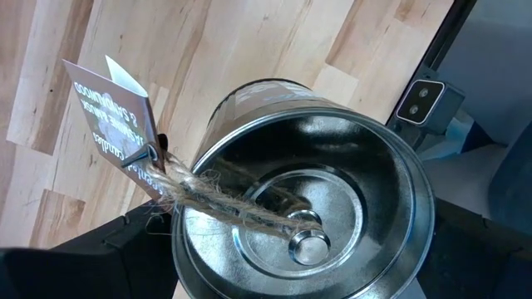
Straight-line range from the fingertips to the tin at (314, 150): 36 millimetres.
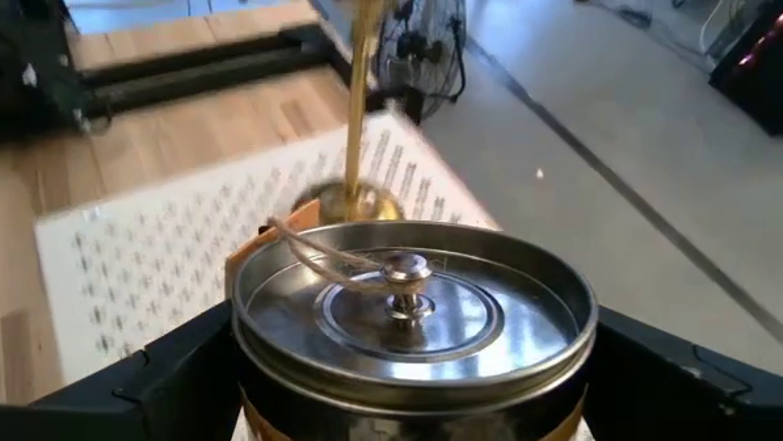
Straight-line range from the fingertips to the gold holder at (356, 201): 124 millimetres.
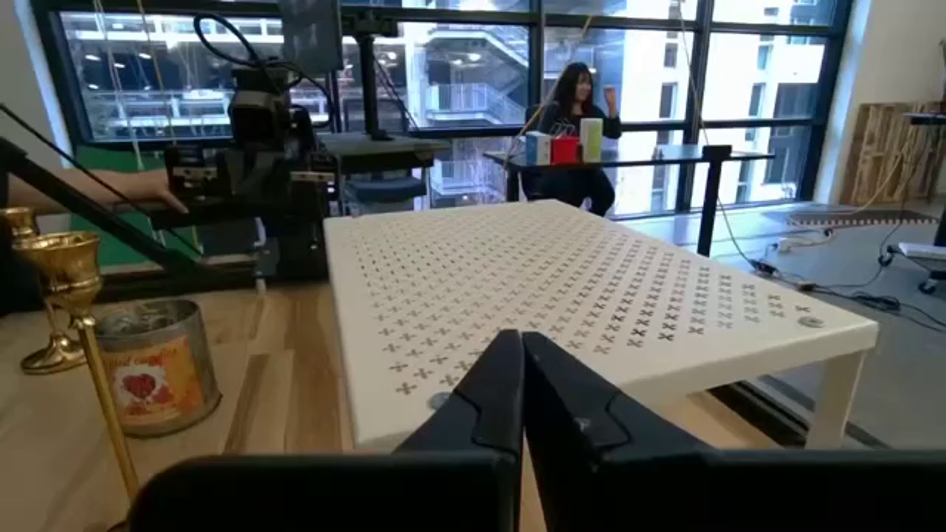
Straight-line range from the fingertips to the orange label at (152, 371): 374 millimetres.
